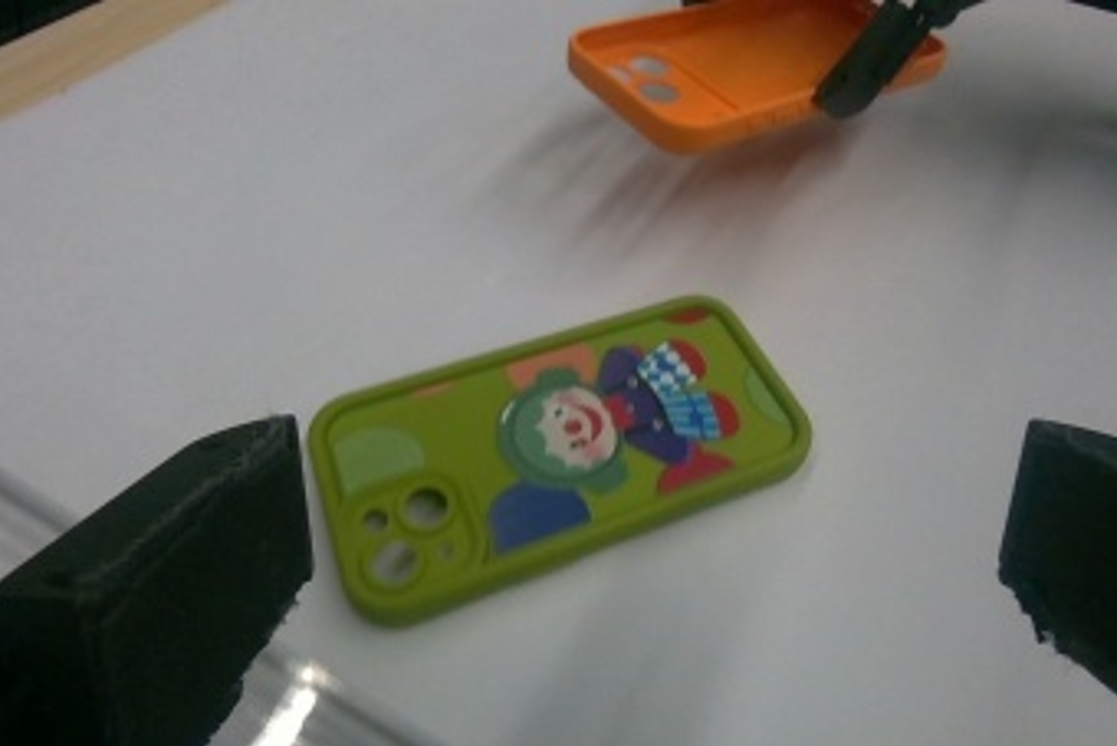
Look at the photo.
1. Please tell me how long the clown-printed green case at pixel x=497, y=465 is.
149 mm.
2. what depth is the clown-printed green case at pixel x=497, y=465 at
217 mm.
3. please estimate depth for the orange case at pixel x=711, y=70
279 mm.
